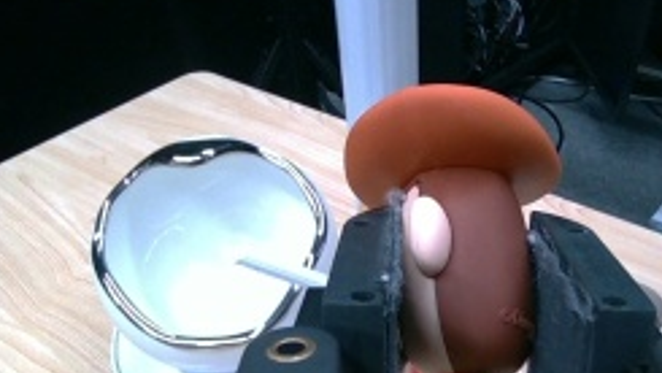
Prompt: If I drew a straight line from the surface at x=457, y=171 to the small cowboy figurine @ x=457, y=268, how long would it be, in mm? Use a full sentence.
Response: As the crow flies, the surface at x=457, y=171 to the small cowboy figurine @ x=457, y=268 is 21 millimeters.

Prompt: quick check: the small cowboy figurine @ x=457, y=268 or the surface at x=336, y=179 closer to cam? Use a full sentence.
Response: Of the surface at x=336, y=179 and the small cowboy figurine @ x=457, y=268, the one nearer the lens is the small cowboy figurine @ x=457, y=268.

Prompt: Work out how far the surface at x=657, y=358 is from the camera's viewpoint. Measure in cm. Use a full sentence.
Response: From the lens, the surface at x=657, y=358 is about 6.3 centimeters away.

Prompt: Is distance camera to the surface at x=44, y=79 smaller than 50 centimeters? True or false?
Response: false

